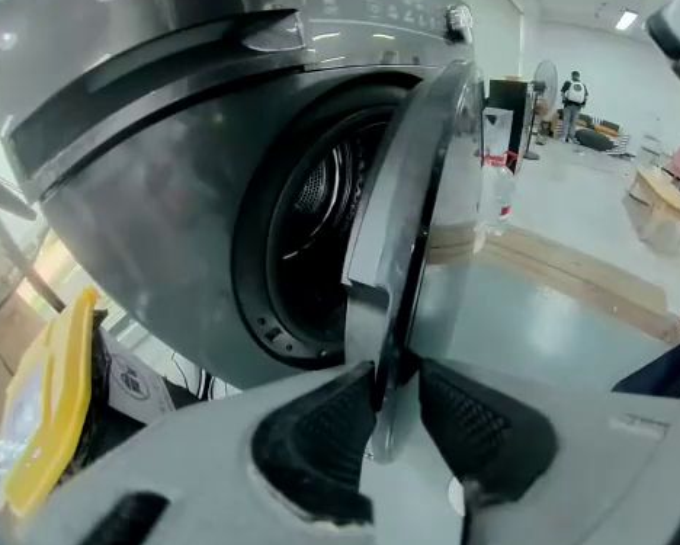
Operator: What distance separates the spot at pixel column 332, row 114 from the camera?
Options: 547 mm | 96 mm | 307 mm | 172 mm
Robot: 172 mm
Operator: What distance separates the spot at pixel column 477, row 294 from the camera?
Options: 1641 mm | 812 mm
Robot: 812 mm
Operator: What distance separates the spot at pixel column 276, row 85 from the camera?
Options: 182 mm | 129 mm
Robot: 129 mm
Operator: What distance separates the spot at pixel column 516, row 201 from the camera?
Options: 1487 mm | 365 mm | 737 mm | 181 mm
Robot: 1487 mm
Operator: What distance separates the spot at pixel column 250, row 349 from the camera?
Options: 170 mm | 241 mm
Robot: 241 mm
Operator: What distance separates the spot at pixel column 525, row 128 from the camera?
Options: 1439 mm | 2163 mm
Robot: 1439 mm
